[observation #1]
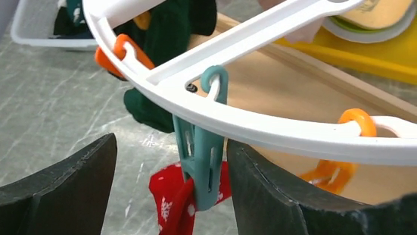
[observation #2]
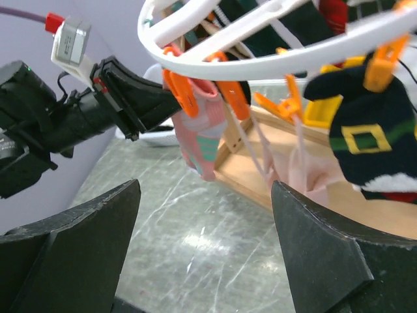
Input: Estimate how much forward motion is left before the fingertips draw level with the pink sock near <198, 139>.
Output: Approximately 21.0 centimeters.
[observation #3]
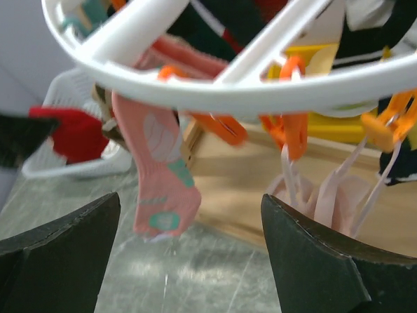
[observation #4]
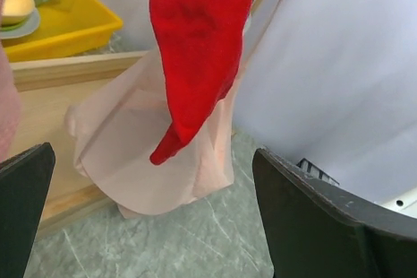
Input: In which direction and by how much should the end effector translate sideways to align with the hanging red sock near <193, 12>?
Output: Should be 1.9 centimeters right.
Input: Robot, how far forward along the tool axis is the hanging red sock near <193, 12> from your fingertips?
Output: It's 6.7 centimeters.
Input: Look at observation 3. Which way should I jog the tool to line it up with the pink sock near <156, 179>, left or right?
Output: That's left.
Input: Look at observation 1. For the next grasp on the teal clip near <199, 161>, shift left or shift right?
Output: Easy: right.
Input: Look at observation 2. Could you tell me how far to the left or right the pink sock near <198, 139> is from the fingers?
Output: Probably 2.1 centimeters left.
